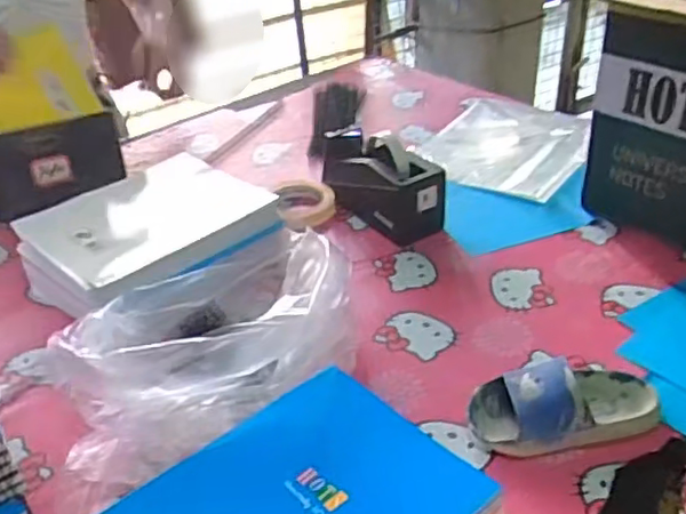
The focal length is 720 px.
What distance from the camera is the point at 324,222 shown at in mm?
1046

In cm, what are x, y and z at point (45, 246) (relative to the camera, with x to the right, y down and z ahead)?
(-35.1, -1.3, 84.4)

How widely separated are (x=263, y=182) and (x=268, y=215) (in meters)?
0.28

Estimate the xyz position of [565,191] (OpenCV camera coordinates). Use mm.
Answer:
(328, -97, 1059)

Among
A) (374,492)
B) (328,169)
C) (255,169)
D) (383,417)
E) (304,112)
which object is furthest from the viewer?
(304,112)

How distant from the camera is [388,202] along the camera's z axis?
96.8cm

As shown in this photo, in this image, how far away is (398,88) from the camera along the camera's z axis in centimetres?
143.3

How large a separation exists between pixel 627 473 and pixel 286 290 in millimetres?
370

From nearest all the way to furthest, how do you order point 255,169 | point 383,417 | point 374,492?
point 374,492, point 383,417, point 255,169

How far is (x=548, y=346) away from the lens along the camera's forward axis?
0.78 metres

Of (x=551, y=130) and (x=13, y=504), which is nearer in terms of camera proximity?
(x=13, y=504)

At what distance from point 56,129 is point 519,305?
0.72 m

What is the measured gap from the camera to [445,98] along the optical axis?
1383 millimetres

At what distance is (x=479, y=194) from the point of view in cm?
109.5

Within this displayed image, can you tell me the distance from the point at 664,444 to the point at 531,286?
26.6cm

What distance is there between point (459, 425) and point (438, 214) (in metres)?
0.36

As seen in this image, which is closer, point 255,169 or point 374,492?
point 374,492

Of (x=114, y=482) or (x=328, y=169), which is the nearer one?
(x=114, y=482)

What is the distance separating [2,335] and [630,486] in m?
0.70

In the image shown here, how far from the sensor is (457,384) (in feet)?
2.43

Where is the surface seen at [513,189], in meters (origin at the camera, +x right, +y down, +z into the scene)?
(0.260, -0.104, 1.091)

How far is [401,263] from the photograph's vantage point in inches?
36.53

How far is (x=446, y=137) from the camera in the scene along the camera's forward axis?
1246mm
